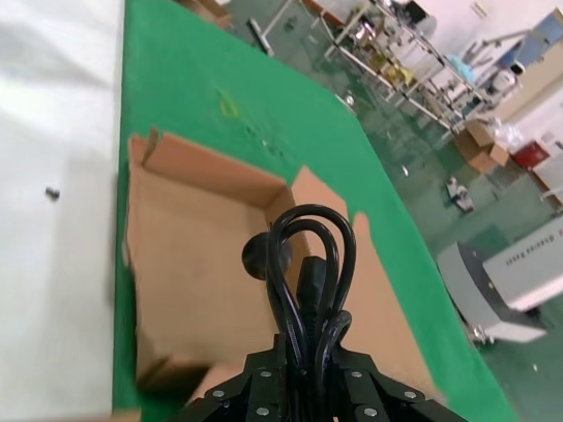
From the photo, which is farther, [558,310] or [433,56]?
[433,56]

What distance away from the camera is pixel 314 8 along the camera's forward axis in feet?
15.840

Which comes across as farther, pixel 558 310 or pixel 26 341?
pixel 558 310

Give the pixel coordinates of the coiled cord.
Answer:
(307, 263)

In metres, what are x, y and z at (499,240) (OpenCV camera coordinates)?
(2.078, 0.281, 3.869)

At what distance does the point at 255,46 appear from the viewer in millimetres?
3309

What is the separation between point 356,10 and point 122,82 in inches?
178.76

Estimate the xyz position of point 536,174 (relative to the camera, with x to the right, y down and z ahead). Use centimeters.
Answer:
(404.0, -58.4, 638.8)

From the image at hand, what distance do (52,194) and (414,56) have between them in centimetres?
532.1

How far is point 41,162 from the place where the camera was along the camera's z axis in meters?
0.383

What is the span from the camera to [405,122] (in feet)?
14.930

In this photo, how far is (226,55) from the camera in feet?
2.558

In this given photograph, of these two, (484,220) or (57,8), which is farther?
(484,220)

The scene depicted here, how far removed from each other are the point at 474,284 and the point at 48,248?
7.329 feet

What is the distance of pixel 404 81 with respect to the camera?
463.7 cm

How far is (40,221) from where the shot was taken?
34.6 centimetres

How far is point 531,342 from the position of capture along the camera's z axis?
294.5 centimetres

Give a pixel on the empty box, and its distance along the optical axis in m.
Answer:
[189,251], 0.422 m

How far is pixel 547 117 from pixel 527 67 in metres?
0.946
